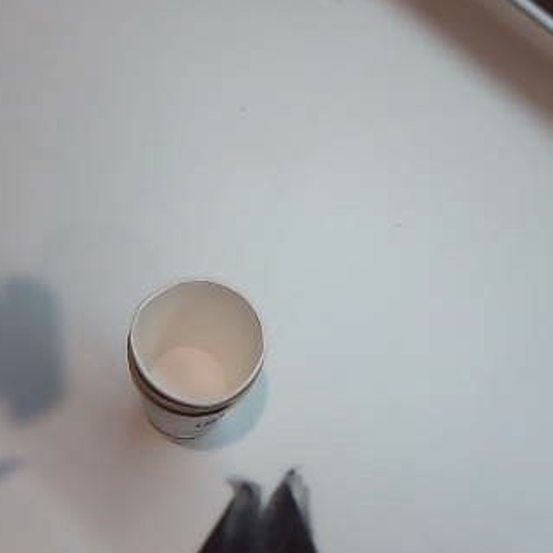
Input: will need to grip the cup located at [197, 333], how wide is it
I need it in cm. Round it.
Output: Best guess: 7 centimeters.
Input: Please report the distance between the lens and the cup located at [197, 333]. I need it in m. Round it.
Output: That's 0.51 meters.
